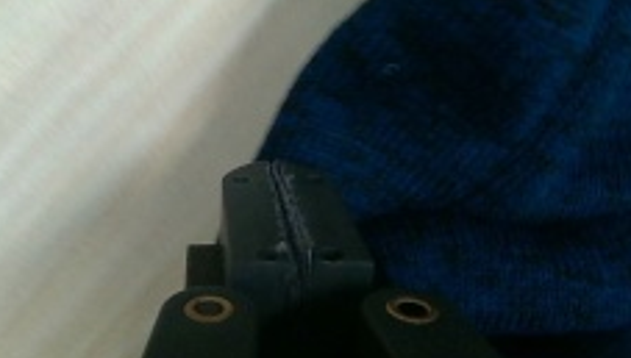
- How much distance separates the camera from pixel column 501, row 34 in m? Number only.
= 0.118
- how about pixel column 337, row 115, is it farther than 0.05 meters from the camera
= Yes.
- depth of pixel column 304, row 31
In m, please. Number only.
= 0.137
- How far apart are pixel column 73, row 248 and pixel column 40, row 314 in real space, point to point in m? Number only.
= 0.017
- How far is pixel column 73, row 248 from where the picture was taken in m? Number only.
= 0.129
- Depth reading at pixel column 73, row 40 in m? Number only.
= 0.129
